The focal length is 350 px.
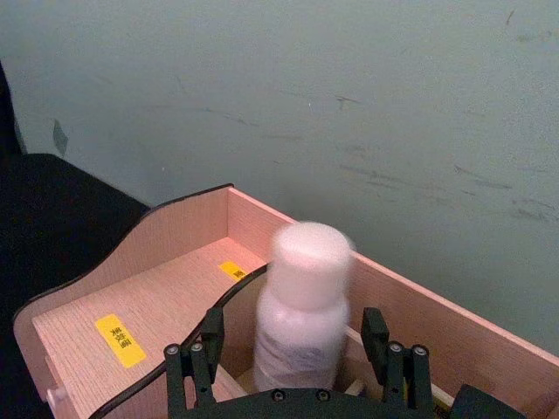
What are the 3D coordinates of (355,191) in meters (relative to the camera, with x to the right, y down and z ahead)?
(0.075, -0.017, 0.327)

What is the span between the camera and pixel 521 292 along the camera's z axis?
268 millimetres

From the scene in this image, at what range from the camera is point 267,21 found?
12.67 inches

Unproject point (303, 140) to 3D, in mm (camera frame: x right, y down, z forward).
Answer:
(26, -70, 344)

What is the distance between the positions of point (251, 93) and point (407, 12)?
0.554ft

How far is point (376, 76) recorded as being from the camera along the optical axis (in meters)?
0.279

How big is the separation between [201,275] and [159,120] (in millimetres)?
277

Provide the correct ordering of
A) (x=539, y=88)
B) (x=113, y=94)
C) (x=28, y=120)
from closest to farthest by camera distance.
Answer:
(x=539, y=88) → (x=113, y=94) → (x=28, y=120)

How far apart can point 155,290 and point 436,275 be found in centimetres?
24.1

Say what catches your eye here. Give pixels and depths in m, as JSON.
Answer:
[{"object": "tiered storage box", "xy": [157, 305], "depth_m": 0.256}, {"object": "white cap", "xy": [301, 305], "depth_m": 0.144}]

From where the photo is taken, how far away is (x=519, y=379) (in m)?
0.181

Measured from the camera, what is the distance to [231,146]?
1.341 ft

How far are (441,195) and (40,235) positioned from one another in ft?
1.651

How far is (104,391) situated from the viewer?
0.194 m

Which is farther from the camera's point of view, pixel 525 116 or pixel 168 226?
pixel 168 226

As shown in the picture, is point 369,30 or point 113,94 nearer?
point 369,30

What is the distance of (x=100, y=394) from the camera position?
0.192 m

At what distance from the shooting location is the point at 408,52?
25.8 centimetres
